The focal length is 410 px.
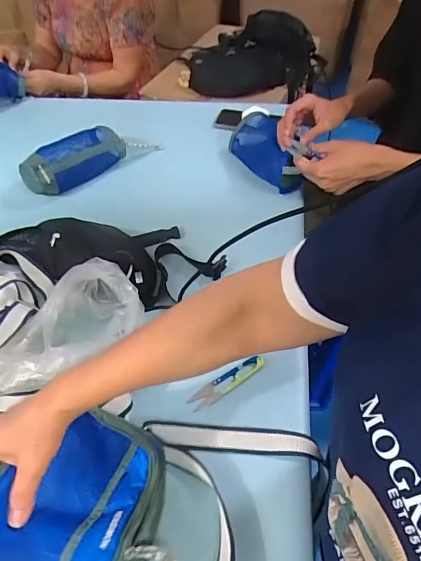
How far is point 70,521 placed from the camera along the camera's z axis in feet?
1.19

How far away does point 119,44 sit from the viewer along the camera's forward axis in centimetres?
115.6

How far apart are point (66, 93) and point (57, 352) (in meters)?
0.94

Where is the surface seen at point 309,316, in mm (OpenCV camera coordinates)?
(77, 28, 322)

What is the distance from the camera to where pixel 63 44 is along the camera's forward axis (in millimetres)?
1188

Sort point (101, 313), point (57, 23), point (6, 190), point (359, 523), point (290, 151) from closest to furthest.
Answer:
point (359, 523)
point (101, 313)
point (290, 151)
point (6, 190)
point (57, 23)

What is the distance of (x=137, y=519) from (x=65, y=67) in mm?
1315

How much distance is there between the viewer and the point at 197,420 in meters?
0.54

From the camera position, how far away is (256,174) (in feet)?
2.74

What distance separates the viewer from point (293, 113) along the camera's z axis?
776 millimetres

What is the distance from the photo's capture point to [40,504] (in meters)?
0.37

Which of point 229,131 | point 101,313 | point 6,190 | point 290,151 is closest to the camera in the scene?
point 101,313

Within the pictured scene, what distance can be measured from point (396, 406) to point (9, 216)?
0.81 m

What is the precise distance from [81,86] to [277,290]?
1071 mm

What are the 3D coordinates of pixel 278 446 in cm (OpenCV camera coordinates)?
(8.5, 20.7, 51.1)

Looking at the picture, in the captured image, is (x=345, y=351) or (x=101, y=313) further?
(x=101, y=313)

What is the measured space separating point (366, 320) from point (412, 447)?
78 millimetres

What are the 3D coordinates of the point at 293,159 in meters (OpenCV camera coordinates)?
(0.149, -0.218, 0.759)

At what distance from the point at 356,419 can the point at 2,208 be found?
2.613ft

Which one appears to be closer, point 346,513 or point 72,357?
point 346,513

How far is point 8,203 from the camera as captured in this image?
840mm

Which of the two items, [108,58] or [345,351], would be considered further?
[108,58]

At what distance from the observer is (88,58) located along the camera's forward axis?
1.23m
